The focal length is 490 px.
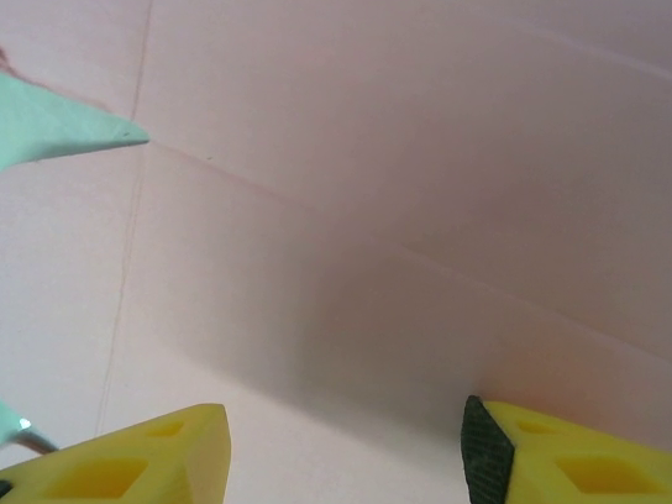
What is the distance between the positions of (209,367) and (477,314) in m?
0.06

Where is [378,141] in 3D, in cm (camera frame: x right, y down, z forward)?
(0.7, -1.9, 8.5)

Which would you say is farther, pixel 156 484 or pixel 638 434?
pixel 638 434

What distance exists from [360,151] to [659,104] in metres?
0.05

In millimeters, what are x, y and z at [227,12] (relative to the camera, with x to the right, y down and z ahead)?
(-20, -43, 87)

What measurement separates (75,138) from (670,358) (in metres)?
0.12

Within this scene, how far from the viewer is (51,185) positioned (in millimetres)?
113

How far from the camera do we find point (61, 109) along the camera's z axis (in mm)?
106

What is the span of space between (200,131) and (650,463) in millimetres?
92

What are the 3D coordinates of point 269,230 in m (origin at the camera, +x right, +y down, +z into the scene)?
(-0.013, -0.004, 0.097)

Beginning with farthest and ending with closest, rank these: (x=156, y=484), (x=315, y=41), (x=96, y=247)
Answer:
(x=96, y=247)
(x=315, y=41)
(x=156, y=484)

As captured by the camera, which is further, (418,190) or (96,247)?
(96,247)

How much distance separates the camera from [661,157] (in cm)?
7.1

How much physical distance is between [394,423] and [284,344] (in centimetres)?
2.8

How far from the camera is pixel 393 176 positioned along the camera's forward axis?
0.09 metres

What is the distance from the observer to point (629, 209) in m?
0.07

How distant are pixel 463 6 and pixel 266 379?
8.3 centimetres

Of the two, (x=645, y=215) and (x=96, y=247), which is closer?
(x=645, y=215)

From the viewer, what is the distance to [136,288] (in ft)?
0.37

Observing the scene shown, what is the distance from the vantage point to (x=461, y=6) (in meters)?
0.07

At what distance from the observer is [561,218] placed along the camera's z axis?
7.9 cm

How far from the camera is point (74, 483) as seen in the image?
6.8 cm

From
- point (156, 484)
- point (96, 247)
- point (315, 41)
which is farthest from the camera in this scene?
point (96, 247)
